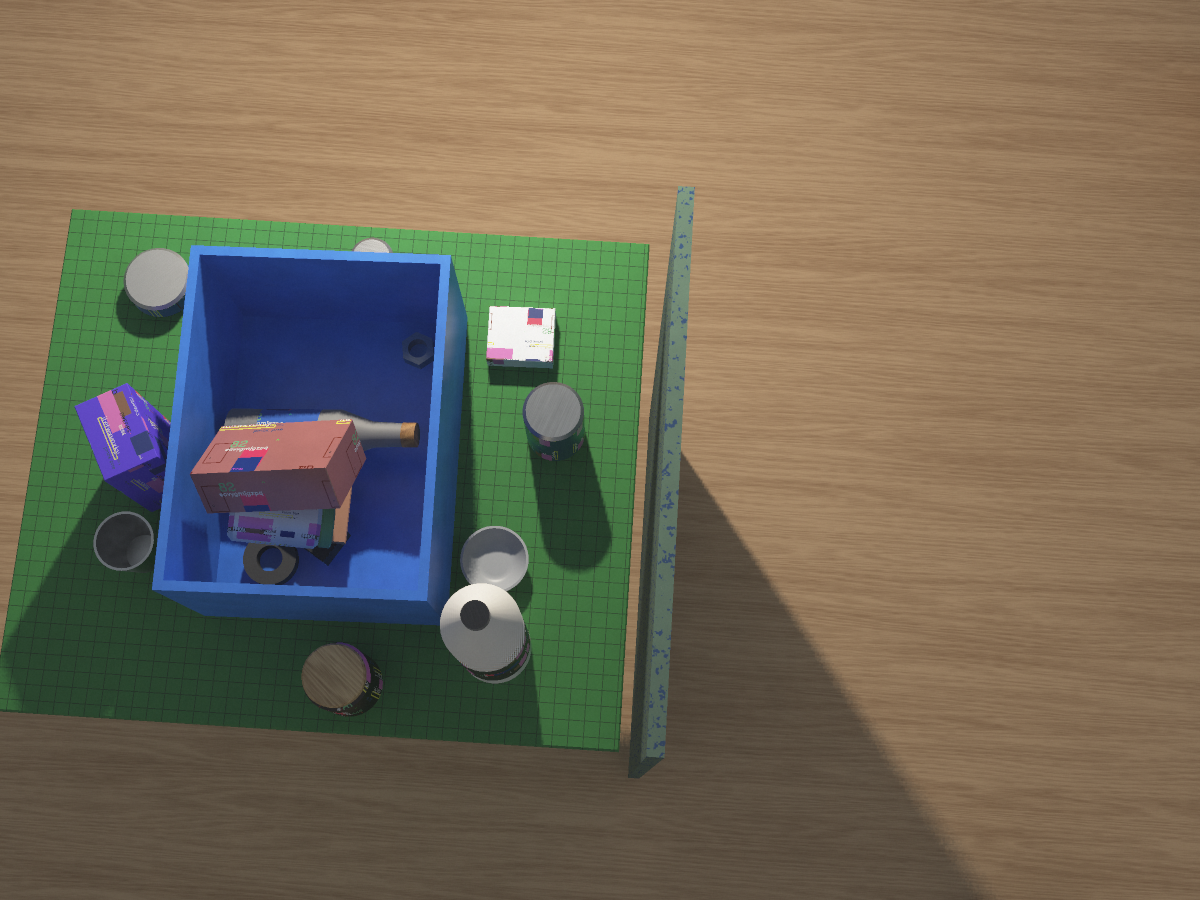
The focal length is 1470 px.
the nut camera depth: 1.88 metres
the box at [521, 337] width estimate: 0.08 metres
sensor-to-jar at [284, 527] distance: 1.71 metres
